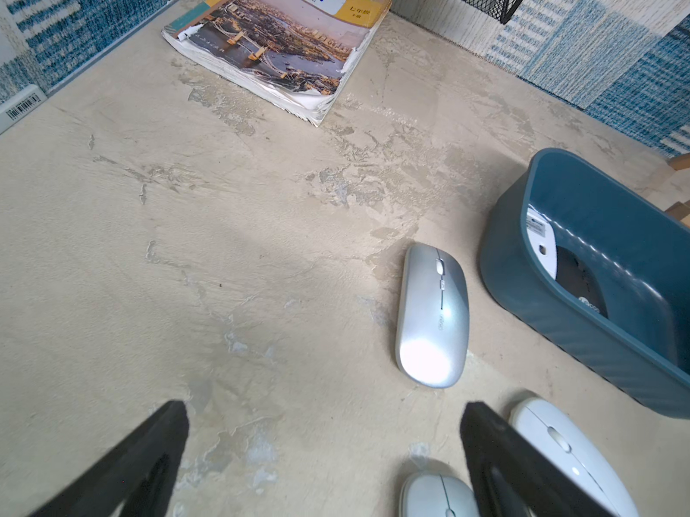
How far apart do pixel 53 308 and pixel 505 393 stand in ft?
1.05

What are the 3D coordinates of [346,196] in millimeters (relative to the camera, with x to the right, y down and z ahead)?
(1, -54, 268)

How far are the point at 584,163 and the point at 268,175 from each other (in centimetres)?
29.1

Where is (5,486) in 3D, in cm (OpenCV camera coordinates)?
(-16.7, 10.5, 13.5)

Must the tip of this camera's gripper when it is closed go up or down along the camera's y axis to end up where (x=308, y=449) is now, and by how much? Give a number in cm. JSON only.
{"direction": "down", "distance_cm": 6.3}

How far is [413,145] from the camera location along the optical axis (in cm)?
32.4

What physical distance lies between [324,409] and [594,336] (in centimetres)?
20.8

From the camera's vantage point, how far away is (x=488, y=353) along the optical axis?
0.25 metres

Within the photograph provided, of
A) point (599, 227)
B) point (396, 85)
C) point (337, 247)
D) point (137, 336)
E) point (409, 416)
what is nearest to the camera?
point (137, 336)

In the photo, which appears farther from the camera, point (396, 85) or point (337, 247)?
point (396, 85)

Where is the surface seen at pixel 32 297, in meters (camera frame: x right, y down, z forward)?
(-0.192, 0.022, 0.167)

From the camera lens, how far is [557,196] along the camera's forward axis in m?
0.31

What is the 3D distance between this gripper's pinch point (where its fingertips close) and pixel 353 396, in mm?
114

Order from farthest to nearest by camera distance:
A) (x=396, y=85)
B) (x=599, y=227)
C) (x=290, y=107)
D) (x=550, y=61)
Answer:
(x=550, y=61) → (x=396, y=85) → (x=599, y=227) → (x=290, y=107)

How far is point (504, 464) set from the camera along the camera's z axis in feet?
0.26

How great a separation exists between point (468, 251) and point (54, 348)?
0.32m

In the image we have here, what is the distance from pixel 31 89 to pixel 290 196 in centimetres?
27.1

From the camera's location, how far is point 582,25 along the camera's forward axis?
422 mm

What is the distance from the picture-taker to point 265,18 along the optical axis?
12.39 inches

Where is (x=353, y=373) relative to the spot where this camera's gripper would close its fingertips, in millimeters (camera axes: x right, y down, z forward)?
(11, 28, 112)

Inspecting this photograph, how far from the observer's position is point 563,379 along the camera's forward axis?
0.26 m

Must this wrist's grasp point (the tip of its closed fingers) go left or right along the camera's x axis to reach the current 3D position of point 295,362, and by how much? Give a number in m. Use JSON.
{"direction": "left", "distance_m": 0.029}

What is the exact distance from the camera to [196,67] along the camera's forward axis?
0.28 metres

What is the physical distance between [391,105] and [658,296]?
0.35m

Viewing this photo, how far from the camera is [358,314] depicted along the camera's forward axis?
22.6cm

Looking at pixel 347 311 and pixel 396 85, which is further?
pixel 396 85
